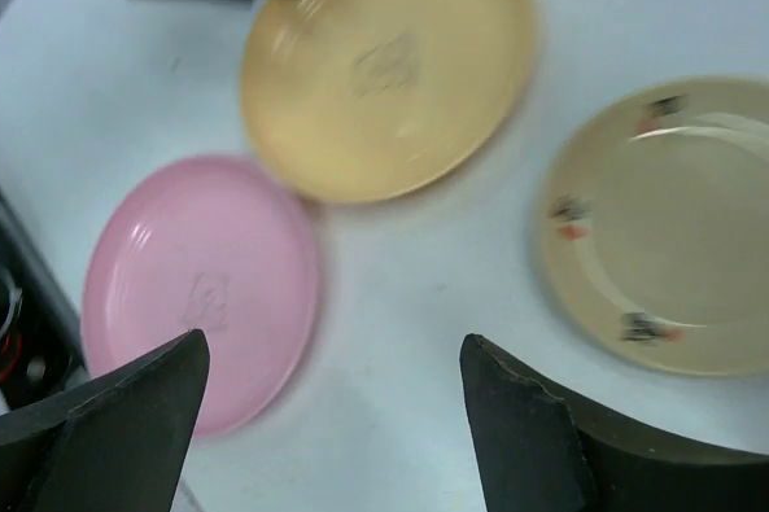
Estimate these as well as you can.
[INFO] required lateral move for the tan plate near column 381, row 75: Right
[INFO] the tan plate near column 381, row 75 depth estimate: 34.1 cm
